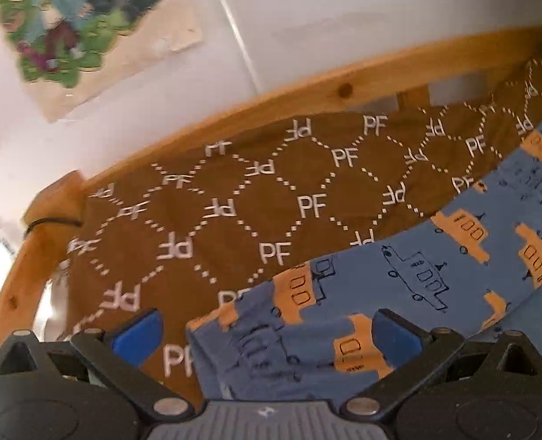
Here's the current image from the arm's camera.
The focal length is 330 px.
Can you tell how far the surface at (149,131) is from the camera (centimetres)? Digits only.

45.5

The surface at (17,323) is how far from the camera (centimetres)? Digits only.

29.0

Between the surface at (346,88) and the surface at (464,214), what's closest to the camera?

surface at (464,214)

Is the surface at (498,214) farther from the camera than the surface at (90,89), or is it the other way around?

surface at (90,89)

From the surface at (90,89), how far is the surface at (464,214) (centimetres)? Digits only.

52.5

